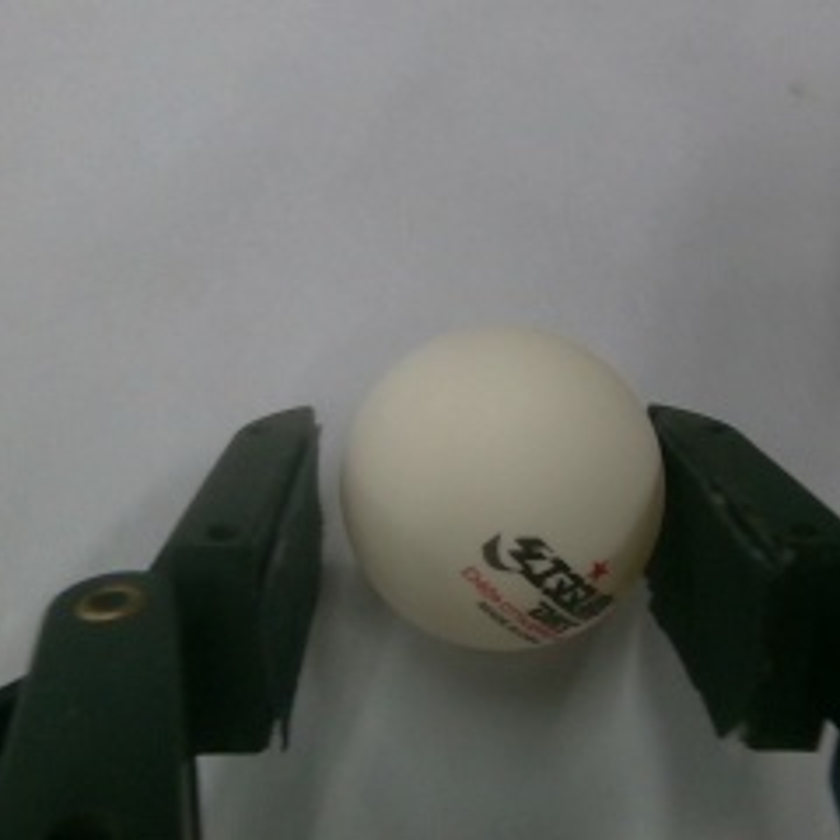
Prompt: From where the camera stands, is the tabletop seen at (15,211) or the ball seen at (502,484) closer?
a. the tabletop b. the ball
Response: b

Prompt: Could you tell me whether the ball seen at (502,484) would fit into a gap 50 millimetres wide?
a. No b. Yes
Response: b

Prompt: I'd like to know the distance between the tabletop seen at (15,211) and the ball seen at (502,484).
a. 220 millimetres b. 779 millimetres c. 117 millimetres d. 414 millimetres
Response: c

